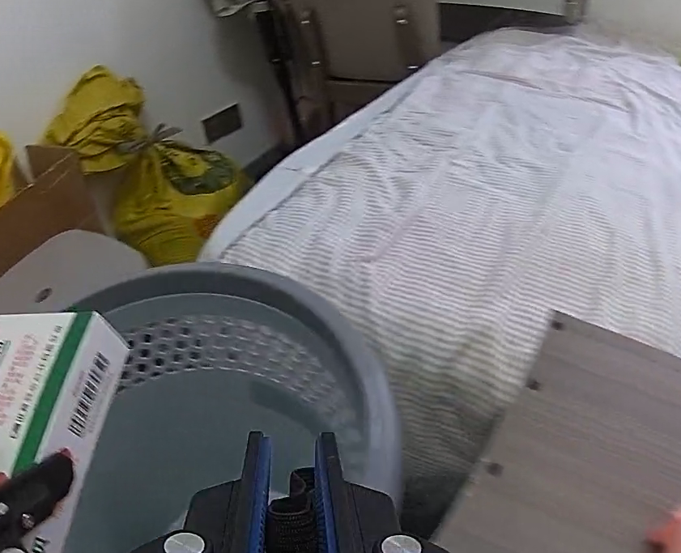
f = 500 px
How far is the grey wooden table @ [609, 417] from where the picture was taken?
The camera is 23.0 cm from the grey wooden table @ [609, 417].
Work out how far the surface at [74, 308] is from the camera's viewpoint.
Around 30.0 cm.
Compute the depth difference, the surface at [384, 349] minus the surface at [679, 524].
The gap is 27.7 cm.
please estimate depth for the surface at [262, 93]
168.1 cm or so.
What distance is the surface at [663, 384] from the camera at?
The surface at [663, 384] sits about 23.8 cm away.
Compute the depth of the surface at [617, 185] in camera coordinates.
Approximately 56.2 cm.
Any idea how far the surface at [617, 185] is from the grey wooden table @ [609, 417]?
Best guess: 43.8 cm.
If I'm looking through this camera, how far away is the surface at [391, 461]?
Looks like 20.6 cm.
